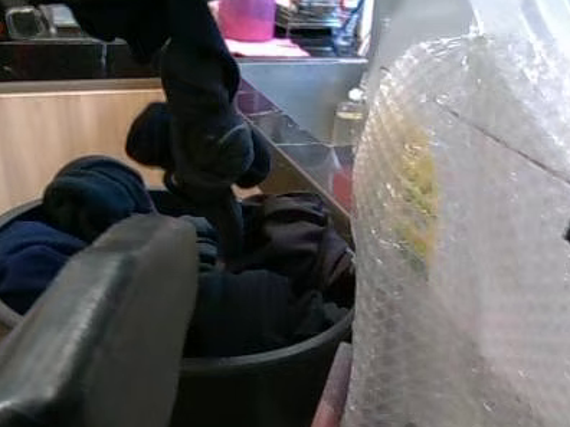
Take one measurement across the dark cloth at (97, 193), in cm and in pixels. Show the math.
True span ≈ 8.0 cm
Opposite edges: (46, 218), (138, 174)
Span in pixels = sqrt((138 - 46)^2 + (218 - 174)^2) = 102 px
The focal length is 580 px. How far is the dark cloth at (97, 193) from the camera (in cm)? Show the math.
Depth = focal length * true span / span in pixels = 580 * 8.0 / 102 = 45.5 cm
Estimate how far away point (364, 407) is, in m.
0.349
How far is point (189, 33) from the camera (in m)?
0.316
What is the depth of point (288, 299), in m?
0.388
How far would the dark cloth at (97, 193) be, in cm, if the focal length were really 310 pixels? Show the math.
Depth = focal length * true span / span in pixels = 310 * 8.0 / 102 = 24.3 cm
